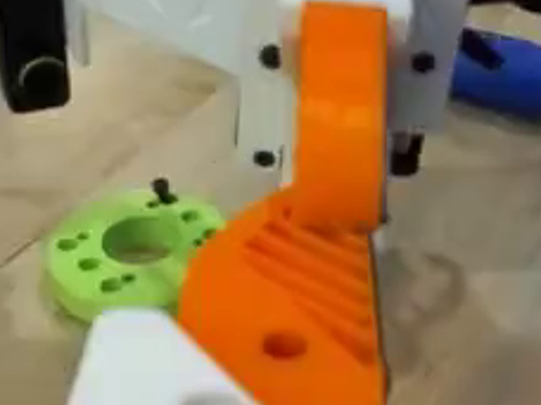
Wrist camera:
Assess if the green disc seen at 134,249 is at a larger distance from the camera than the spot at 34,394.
yes
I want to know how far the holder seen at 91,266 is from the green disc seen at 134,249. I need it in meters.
0.030
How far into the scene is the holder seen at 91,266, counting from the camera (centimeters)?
41.1
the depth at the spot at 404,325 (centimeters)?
40.0
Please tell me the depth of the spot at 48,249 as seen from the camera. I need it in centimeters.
41.2
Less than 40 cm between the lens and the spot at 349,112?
yes
